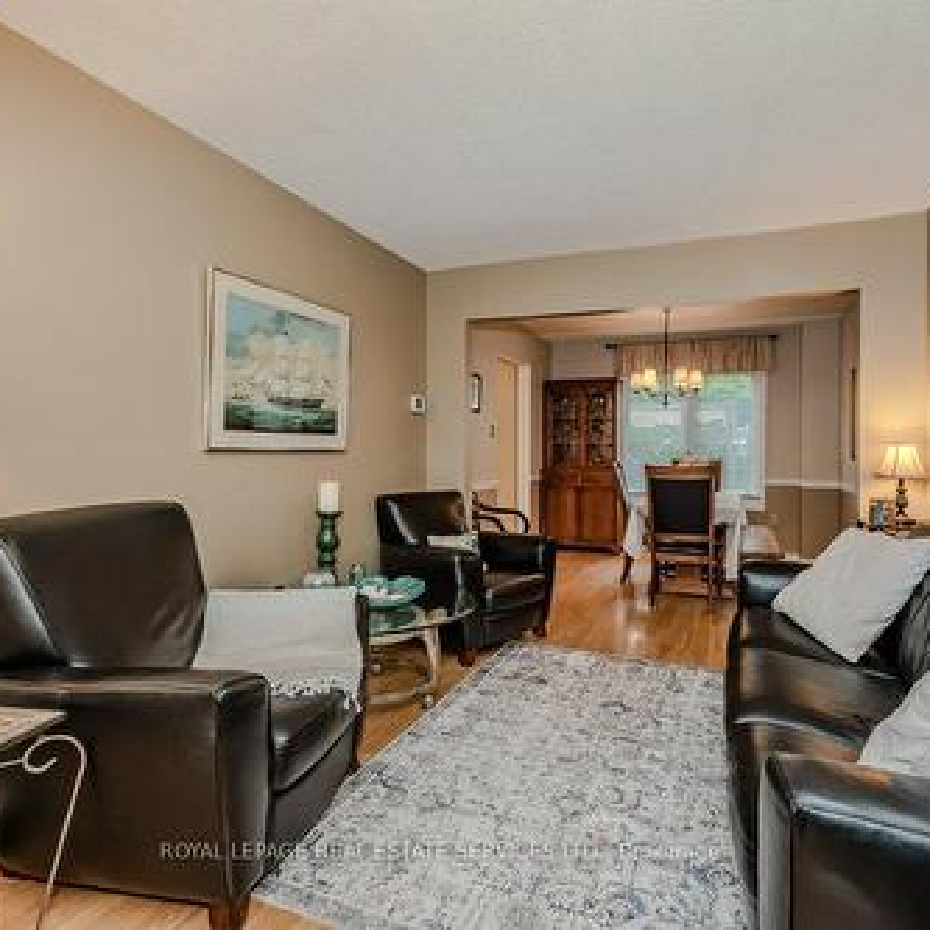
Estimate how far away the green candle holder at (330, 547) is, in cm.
315.4
